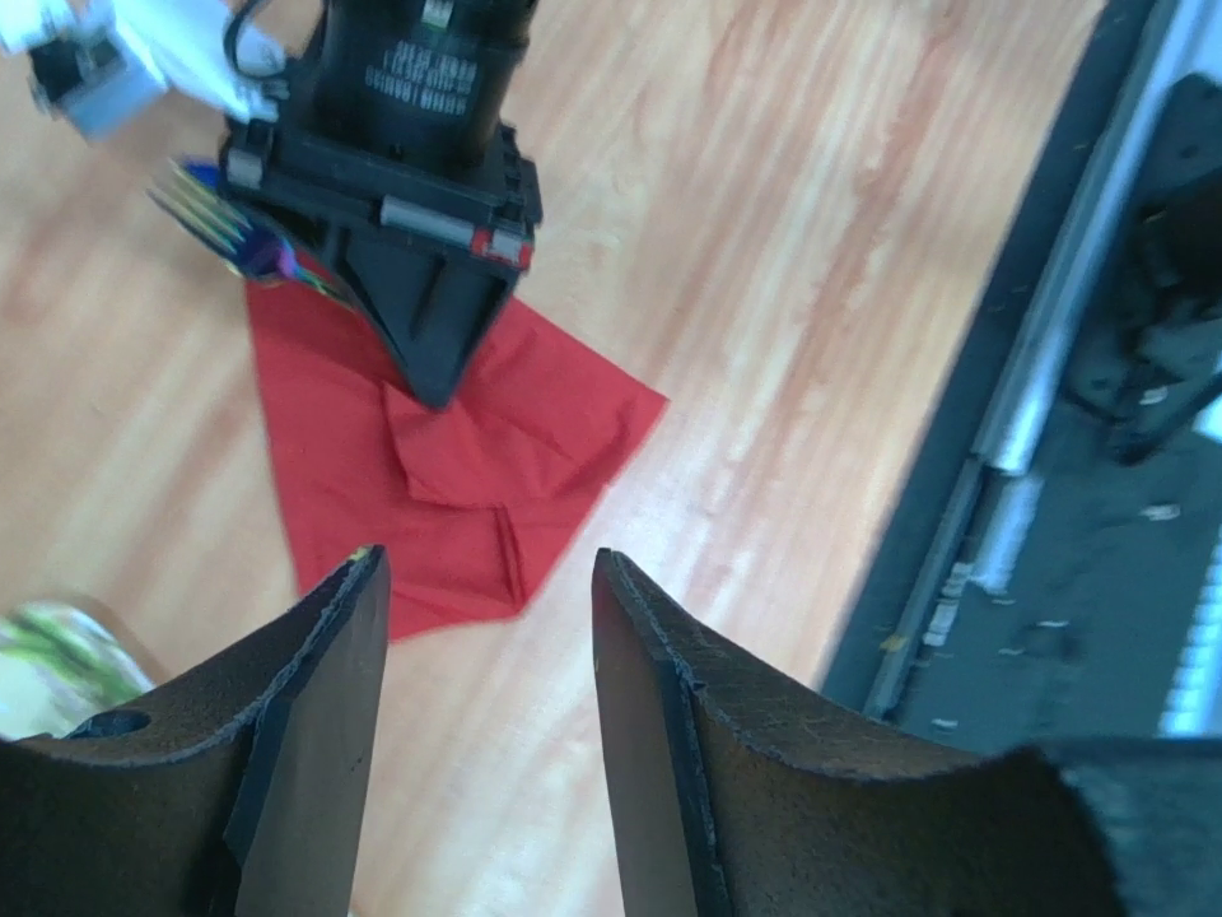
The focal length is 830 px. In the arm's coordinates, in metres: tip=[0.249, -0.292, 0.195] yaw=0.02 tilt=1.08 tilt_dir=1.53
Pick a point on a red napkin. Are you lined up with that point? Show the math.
Red napkin: pixel (467, 485)
Where the gripper would land if lowered straight down: (439, 607)
Gap right in the picture ≈ 0.010 m
Gap up in the picture ≈ 0.048 m
Picture right, in the arm's axes = (cos(yaw), sin(yaw)) = (cos(0.02), sin(0.02)) = (1.000, 0.020)
Picture up, in the arm's axes = (-sin(yaw), cos(yaw)) = (-0.020, 1.000)
Move = gap right * picture right + gap up * picture up = 0.010 * (1.000, 0.020) + 0.048 * (-0.020, 1.000) = (0.009, 0.048) m
Target = tip + move = (0.249, -0.292) + (0.009, 0.048) = (0.258, -0.244) m
Distance to move = sqrt(0.009^2 + 0.048^2) = 0.049 m
Lined up (within 0.02 m)? 0.049 >= 0.02, so no
